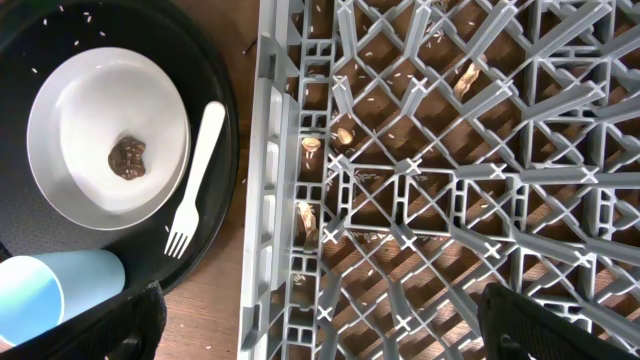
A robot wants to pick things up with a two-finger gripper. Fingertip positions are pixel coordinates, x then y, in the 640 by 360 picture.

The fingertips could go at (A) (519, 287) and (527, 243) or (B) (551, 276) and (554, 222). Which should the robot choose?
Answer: B

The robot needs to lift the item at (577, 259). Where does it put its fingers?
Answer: [[548, 272], [551, 226]]

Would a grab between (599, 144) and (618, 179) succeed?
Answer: No

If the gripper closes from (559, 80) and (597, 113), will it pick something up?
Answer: Yes

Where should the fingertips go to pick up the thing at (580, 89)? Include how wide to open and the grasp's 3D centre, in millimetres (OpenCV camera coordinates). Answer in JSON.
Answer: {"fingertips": [[556, 60], [596, 135]], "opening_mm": 57, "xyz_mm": [174, -55, 216]}

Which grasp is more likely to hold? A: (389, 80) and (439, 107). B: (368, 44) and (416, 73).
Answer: A

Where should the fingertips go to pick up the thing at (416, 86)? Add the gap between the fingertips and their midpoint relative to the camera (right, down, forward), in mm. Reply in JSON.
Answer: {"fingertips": [[386, 88], [442, 99]], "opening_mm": 40, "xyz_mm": [71, -63, 237]}

